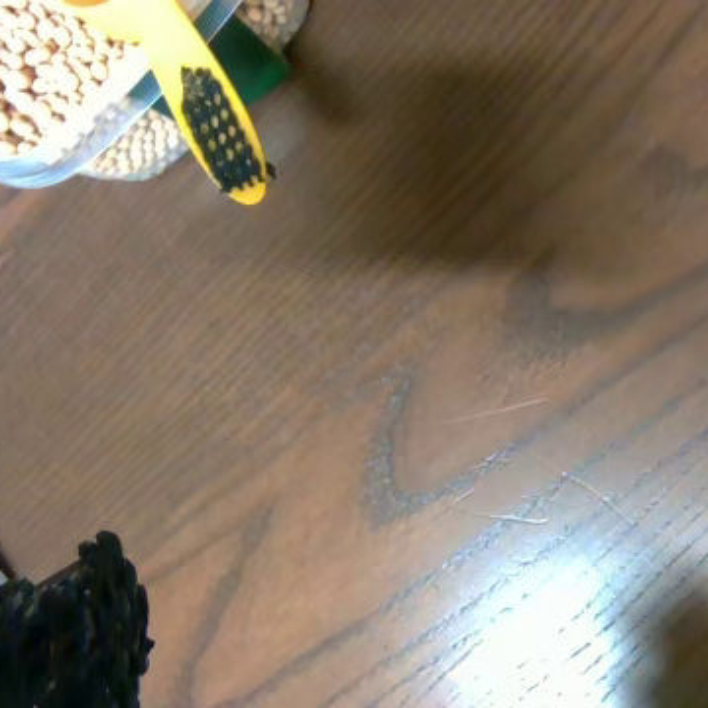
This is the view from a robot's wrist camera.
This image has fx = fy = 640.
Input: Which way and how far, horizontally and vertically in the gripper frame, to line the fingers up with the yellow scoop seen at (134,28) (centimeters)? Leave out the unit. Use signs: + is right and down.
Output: (-10.5, -8.2)
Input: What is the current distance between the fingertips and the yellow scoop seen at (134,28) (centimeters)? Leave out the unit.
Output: 21.6
